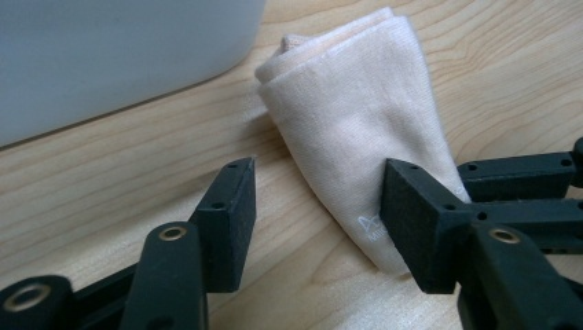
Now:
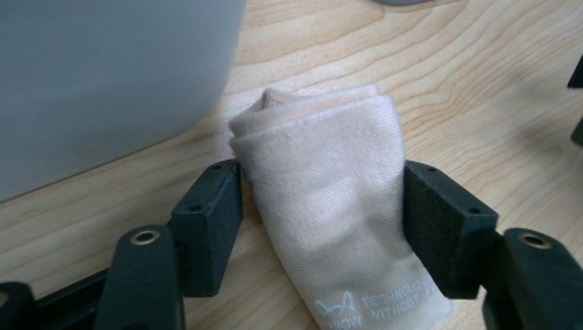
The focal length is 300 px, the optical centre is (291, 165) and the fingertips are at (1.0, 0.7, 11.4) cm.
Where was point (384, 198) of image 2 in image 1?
[413, 117]
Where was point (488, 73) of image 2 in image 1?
[506, 33]
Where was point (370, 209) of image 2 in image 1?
[401, 129]
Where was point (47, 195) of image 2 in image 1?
[107, 124]
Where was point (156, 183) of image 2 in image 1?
[197, 118]
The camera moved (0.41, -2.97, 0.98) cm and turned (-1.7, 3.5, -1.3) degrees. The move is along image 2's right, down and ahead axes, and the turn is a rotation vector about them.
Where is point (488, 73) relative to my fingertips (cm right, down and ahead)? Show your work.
Same point in image 1: (506, 33)
Lens distortion: small
Corrected for the turn = (506, 33) rotated by (1.7, -3.5, 1.3) degrees = (485, 33)
Shift in y = 33 − 73 = -40 px
Pixels from centre = 33 − 165 = -132 px
Depth = (focal length × move down − pixels from centre × move ahead) / shift = (300 × (-2.97) − (-132) × 0.98) / (-40) = (-891 − (-129.36)) / (-40) = -761.64 / (-40) = 19.0 cm
Right of the camera ≈ 12.6 cm
Down from the camera ≈ -5.9 cm
Offset = (right, down, depth) − fingertips = (12.6, -5.9, 19.0) − (1.0, 0.7, 11.4) = (11.6, -6.6, 7.6) cm
If I closed now, would that point be between the fingertips? no
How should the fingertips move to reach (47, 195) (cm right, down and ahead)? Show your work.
Same point in image 1: (107, 124)
Lens distortion: small
Corrected for the turn = (107, 124) rotated by (1.7, -3.5, 1.3) degrees = (81, 108)
Shift in y = 108 − 195 = -87 px
Pixels from centre = 108 − 165 = -57 px
Depth = (focal length × move down − pixels from centre × move ahead) / shift = (300 × (-2.97) − (-57) × 0.98) / (-87) = (-891 − (-55.86)) / (-87) = -835.14 / (-87) = 9.6 cm
Right of the camera = (x − centre x) × depth / focal length = (47 − 291) × 9.6 / 300 = -7.8 cm
Down from the camera = (y − centre y) × depth / focal length = (195 − 165) × 9.6 / 300 = 1.0 cm
Offset = (right, down, depth) − fingertips = (-7.8, 1.0, 9.6) − (1.0, 0.7, 11.4) = (-8.8, 0.3, -1.8) cm
If I closed now, would that point be between the fingertips? no
